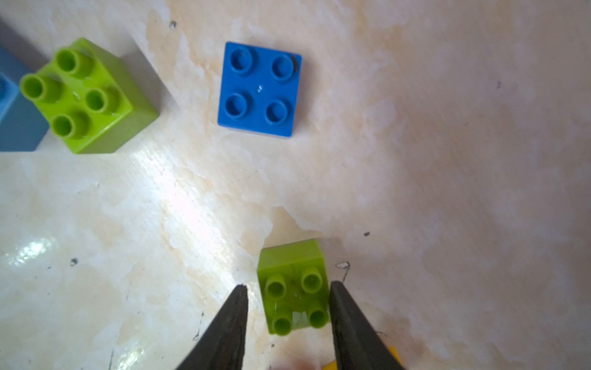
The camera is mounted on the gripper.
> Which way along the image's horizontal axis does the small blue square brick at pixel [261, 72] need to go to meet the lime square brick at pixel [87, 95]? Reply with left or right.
Left
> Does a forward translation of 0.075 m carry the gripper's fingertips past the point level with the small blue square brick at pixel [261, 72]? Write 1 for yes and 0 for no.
1
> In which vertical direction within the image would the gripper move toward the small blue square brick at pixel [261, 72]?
Up
